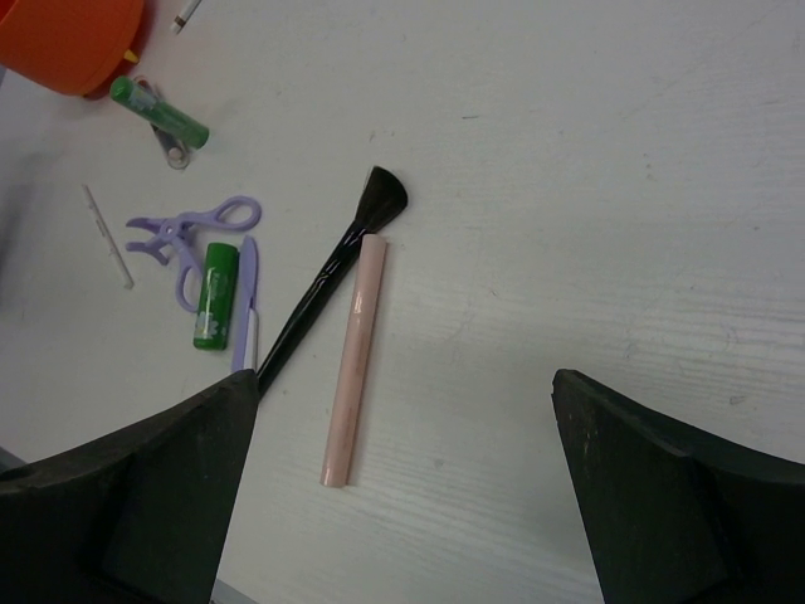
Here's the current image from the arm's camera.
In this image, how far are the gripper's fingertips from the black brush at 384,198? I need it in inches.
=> My estimate: 5.5 in.
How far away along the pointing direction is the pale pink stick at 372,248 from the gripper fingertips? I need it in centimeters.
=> Roughly 11.4 cm ahead of the tips.
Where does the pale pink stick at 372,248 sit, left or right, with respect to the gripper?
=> Hmm, left.
